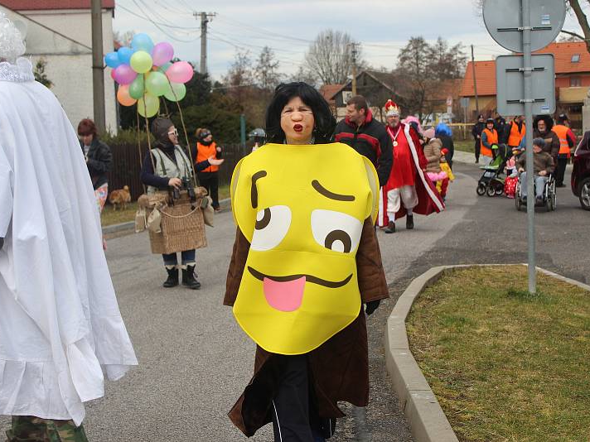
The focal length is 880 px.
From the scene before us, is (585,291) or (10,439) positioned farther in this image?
(585,291)

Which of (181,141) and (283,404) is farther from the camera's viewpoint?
(181,141)

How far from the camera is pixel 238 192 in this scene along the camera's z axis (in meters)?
4.02

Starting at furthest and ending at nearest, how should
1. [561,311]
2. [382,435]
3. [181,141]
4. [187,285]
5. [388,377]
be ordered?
[181,141]
[187,285]
[561,311]
[388,377]
[382,435]

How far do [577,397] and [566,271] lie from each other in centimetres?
551

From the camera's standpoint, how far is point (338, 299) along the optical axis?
150 inches

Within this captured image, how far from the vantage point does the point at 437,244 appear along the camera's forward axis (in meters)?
12.7

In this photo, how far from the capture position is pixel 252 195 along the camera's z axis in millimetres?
3964

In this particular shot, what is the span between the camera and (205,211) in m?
9.68

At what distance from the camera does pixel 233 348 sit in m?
6.99

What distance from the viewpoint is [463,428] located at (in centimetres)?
449

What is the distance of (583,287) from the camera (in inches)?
332

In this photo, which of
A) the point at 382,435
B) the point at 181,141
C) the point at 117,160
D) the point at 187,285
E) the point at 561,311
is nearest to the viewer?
the point at 382,435

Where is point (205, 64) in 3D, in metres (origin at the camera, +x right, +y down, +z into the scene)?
(-5.93, -10.31, 58.17)

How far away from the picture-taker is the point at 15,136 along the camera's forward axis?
3533mm

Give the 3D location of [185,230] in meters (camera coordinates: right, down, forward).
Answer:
(-1.18, 0.10, 9.48)

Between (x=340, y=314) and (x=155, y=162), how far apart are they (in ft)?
19.1

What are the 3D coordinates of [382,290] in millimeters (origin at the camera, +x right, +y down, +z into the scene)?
(390, 313, 3927)

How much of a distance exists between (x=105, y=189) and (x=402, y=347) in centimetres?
643

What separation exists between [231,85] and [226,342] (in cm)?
5353

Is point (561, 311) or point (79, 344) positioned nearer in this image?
point (79, 344)

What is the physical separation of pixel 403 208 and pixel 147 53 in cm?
561

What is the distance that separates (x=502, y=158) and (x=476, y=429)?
1792cm
